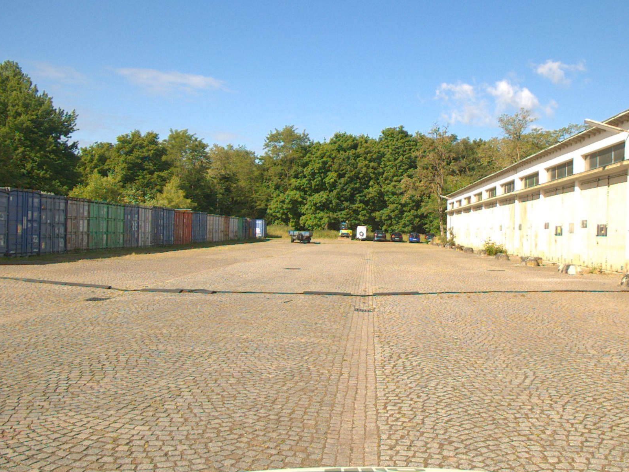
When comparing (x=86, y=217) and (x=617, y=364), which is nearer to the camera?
(x=617, y=364)

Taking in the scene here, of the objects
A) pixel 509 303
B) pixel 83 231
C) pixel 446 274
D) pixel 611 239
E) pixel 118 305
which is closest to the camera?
pixel 118 305

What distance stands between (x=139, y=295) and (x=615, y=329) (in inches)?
406

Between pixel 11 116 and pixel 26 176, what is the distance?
975 centimetres

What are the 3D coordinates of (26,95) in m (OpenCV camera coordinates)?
(-27.40, -12.76, 61.55)

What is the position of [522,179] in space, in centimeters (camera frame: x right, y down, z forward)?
(1329, -340, 4007)

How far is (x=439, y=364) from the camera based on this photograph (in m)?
7.47

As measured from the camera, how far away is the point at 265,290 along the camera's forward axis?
16279 mm

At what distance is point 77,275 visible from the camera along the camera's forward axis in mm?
19858

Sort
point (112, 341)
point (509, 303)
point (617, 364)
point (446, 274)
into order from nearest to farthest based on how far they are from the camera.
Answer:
point (617, 364)
point (112, 341)
point (509, 303)
point (446, 274)

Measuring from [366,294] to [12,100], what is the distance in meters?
56.6

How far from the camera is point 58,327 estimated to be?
1004 cm

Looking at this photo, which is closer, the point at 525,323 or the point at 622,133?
the point at 525,323

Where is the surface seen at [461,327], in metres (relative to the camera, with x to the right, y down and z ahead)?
(2.43, 1.45, 10.45)

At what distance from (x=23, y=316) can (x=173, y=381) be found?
248 inches

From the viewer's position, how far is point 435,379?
267 inches

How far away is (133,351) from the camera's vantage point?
26.4 feet

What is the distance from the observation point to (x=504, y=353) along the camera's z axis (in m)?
8.25

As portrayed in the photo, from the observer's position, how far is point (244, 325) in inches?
407

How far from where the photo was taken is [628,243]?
22.8m

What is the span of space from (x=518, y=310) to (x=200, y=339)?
661 centimetres

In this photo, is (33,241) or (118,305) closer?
(118,305)

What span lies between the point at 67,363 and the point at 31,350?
1.21 metres
